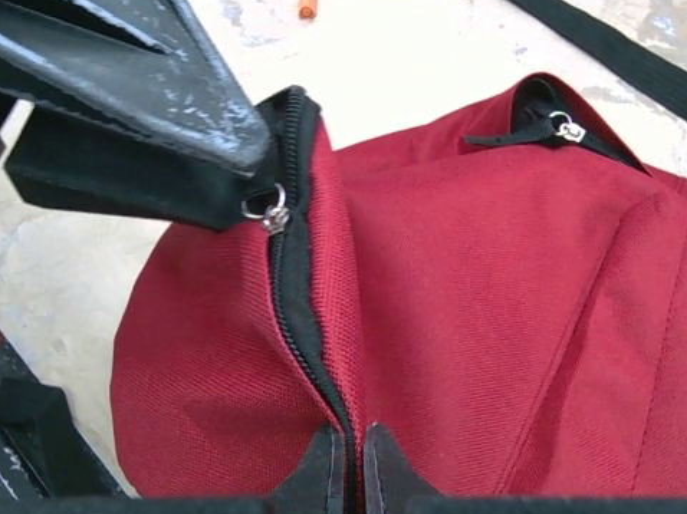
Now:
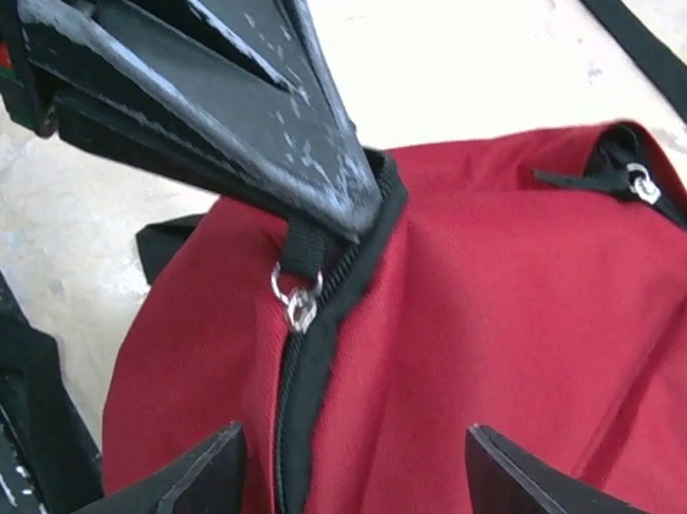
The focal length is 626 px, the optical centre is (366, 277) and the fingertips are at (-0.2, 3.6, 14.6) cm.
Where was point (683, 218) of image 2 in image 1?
[610, 150]
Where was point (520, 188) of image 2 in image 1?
[456, 156]
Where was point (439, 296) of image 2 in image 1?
[385, 257]
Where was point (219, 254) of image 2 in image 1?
[179, 255]
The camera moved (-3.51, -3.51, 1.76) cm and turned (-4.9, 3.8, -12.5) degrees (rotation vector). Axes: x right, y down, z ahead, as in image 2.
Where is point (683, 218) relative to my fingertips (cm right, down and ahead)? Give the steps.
In image 1: (610, 150)
Lens distortion: small
With the camera's turn undone = (610, 150) rotated by (4.9, -3.8, 12.5) degrees = (594, 149)
Disparity in x = 594 - 683 = -89 px
Pixels from centre = 594 - 366 = 228 px
Depth = (focal length × move right - pixels from centre × move ahead) / disparity = (626 × (-3.51) - 228 × 1.76) / (-89) = (-2197.26 - 401.28) / (-89) = -2598.54 / (-89) = 29.2 cm
Right of the camera = (x - centre x) × depth / focal length = (683 - 366) × 29.2 / 626 = 14.8 cm
Down from the camera = (y - centre y) × depth / focal length = (218 - 277) × 29.2 / 626 = -2.8 cm
Offset = (right, down, depth) - fingertips = (14.8, -2.8, 29.2) - (-0.2, 3.6, 14.6) = (15.0, -6.4, 14.6) cm
Between the fingers? no
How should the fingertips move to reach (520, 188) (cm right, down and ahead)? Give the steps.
In image 1: (456, 156)
Lens distortion: small
With the camera's turn undone = (456, 156) rotated by (4.9, -3.8, 12.5) degrees = (446, 119)
Disparity in x = 446 - 520 = -74 px
Pixels from centre = 446 - 366 = 80 px
Depth = (focal length × move right - pixels from centre × move ahead) / disparity = (626 × (-3.51) - 80 × 1.76) / (-74) = (-2197.26 - 140.8) / (-74) = -2338.06 / (-74) = 31.6 cm
Right of the camera = (x - centre x) × depth / focal length = (520 - 366) × 31.6 / 626 = 7.8 cm
Down from the camera = (y - centre y) × depth / focal length = (188 - 277) × 31.6 / 626 = -4.5 cm
Offset = (right, down, depth) - fingertips = (7.8, -4.5, 31.6) - (-0.2, 3.6, 14.6) = (8.0, -8.1, 17.0) cm
Between the fingers? no
